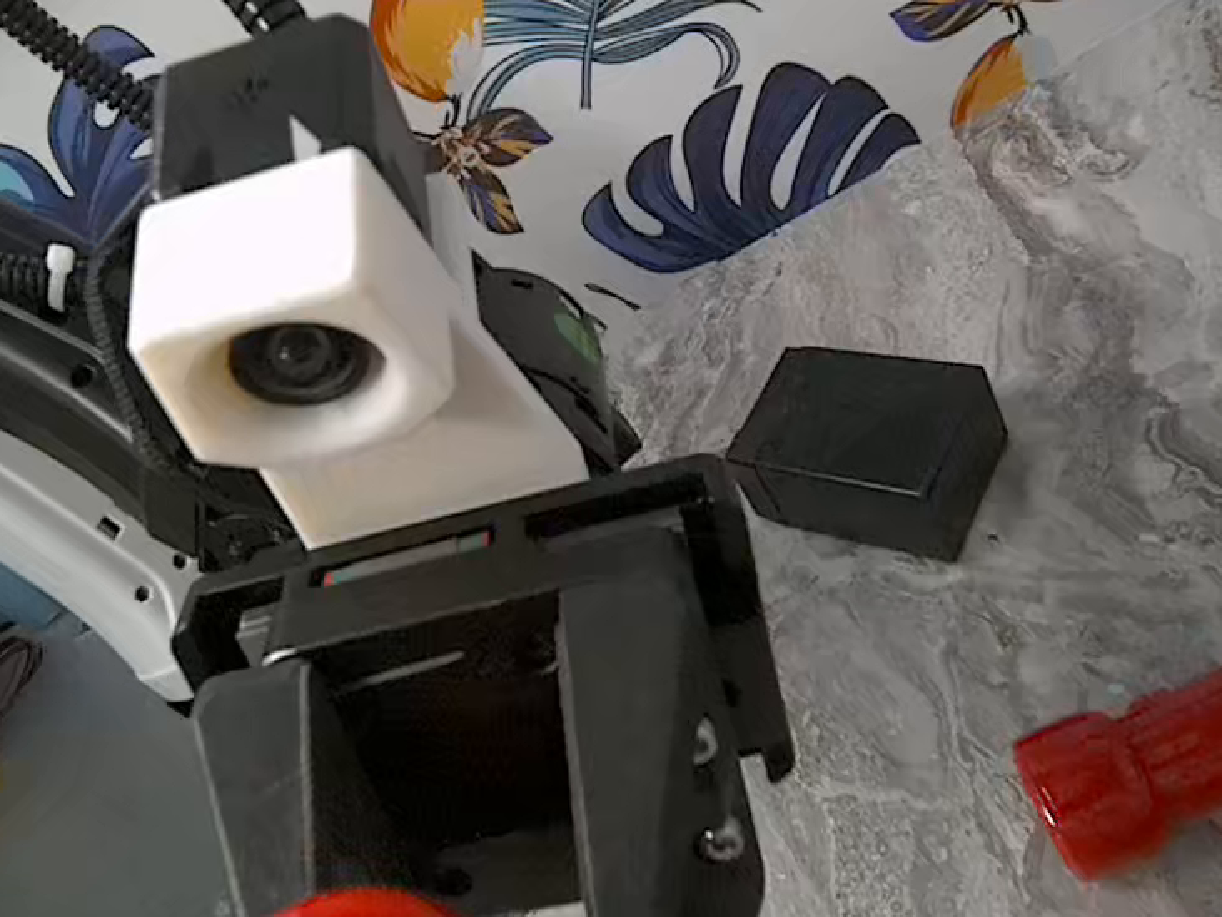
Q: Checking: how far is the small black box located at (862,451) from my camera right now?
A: 49.6 centimetres.
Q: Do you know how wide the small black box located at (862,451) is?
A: 11.0 centimetres.
